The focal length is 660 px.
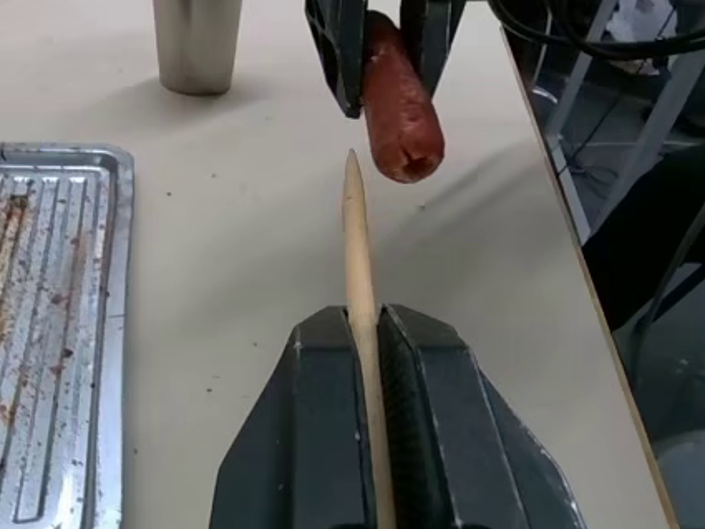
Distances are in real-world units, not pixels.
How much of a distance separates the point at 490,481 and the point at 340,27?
12.4 centimetres

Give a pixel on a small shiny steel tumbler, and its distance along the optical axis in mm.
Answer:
(198, 9), 388 mm

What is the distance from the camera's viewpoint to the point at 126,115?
383 millimetres

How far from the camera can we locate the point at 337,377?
0.074 m

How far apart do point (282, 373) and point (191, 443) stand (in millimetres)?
143

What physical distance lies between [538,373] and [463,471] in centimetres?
20.8

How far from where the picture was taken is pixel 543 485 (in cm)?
6.5

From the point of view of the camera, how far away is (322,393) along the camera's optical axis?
71mm

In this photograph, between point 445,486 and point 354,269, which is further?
point 354,269

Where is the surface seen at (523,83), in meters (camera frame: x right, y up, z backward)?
(0.132, 0.140, -0.523)

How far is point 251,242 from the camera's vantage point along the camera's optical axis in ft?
0.976

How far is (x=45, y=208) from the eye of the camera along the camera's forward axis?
288 mm

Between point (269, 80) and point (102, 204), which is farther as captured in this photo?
point (269, 80)

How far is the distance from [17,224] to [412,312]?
0.787 ft

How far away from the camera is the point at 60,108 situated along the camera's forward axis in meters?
0.378

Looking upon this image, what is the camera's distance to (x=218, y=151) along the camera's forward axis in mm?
363

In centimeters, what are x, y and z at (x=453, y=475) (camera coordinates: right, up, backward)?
(1.0, -2.0, -6.2)

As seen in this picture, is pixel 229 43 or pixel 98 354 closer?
pixel 98 354
